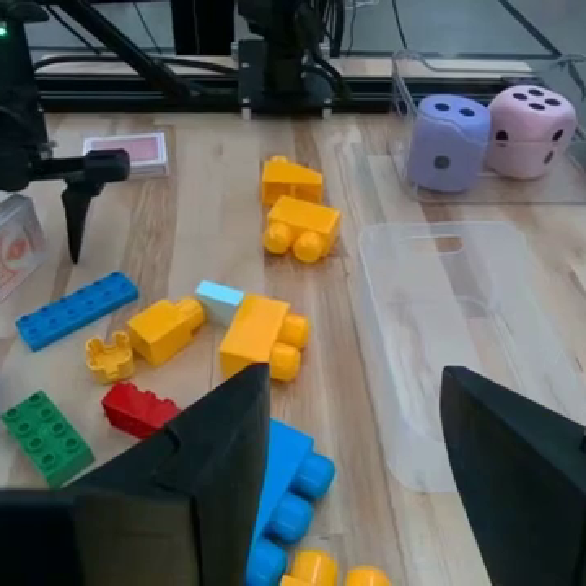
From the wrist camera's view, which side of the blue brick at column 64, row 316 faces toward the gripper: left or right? right
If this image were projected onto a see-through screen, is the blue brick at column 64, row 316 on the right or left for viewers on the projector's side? left
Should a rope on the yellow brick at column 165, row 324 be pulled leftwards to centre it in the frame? no
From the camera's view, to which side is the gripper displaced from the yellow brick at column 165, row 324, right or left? right
